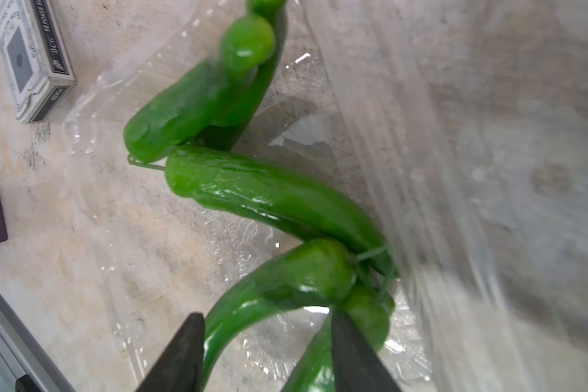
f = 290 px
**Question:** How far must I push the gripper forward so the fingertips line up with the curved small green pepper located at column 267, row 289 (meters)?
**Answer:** 0.013 m

